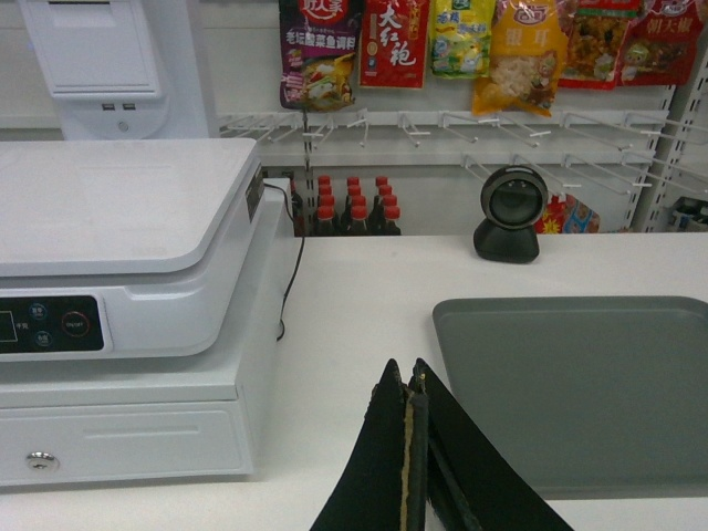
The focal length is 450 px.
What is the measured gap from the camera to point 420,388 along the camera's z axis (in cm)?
8.8

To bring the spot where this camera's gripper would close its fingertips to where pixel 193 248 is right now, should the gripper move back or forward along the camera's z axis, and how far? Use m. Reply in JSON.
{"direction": "forward", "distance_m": 0.174}

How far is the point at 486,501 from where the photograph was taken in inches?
2.49

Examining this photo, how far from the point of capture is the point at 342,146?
107.3 centimetres

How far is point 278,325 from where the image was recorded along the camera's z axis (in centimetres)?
49.6

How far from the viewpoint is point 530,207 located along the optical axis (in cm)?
63.4

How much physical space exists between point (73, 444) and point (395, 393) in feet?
1.047

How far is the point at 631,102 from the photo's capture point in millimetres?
1066

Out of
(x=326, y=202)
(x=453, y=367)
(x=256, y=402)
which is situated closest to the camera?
(x=256, y=402)

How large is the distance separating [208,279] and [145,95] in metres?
0.338

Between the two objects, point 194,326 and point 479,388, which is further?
point 479,388

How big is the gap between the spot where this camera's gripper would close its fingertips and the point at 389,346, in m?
0.395

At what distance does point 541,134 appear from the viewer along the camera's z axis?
1077 millimetres

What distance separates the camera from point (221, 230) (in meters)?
0.329

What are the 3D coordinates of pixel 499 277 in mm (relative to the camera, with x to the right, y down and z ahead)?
(187, 5, 626)

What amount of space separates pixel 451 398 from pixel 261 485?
0.313 metres

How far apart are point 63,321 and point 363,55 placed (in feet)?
2.868

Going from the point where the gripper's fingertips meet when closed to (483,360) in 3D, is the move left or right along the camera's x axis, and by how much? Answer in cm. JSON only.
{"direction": "right", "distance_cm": 11.5}

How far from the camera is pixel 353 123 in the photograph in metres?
1.030

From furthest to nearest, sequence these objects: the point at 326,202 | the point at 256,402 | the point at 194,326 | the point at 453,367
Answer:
the point at 326,202, the point at 453,367, the point at 256,402, the point at 194,326

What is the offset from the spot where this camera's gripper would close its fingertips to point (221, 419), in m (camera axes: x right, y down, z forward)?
(-0.109, 0.079, 0.207)

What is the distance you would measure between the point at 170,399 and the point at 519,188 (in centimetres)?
51.9

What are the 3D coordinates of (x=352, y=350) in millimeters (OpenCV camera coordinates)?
(-15, 83, 484)

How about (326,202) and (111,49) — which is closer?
(111,49)

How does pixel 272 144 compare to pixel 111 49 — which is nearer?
pixel 111 49

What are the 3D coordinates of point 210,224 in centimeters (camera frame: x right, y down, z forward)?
(-10.7, -3.4, 30.5)

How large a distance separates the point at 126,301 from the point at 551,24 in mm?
1003
